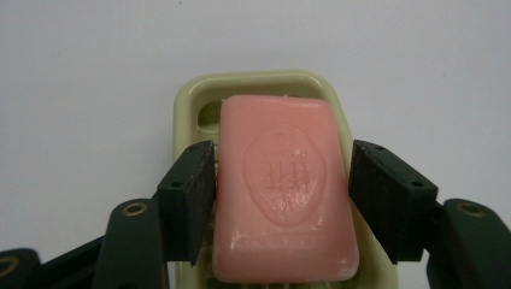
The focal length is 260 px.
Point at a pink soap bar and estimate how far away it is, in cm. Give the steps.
Pixel: (281, 186)
Endpoints: (217, 189), (347, 189)
Span in pixels = 347 - 217 = 130 px
Real span ~ 4.4 cm
Depth = focal length * real span / span in pixels = 260 * 4.4 / 130 = 8.8 cm
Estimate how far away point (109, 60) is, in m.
0.18
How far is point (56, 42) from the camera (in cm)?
18.1
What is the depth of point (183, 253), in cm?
7.1
